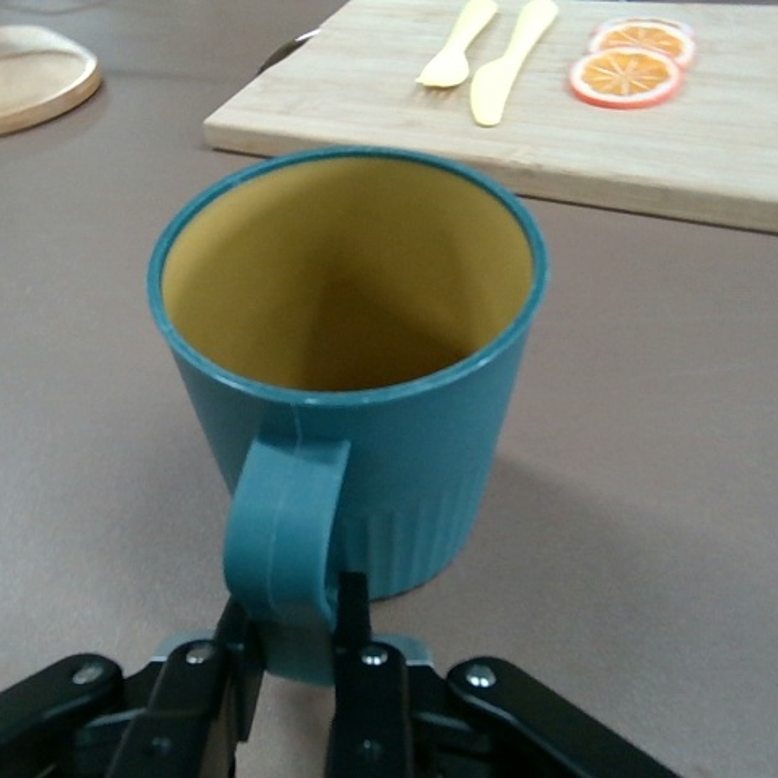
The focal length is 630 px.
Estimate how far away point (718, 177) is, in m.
0.281
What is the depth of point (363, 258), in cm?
17.2
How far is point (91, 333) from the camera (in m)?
0.272
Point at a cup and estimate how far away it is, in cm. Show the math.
Location: (344, 292)
Edge pixels: (313, 151), (430, 578)
Apparent span = √((430 − 313)² + (578 − 151)²) = 443 px
Real span ≈ 11.7 cm
Depth = focal length × real span / apparent span = 630 × 11.7 / 443 = 16.6 cm
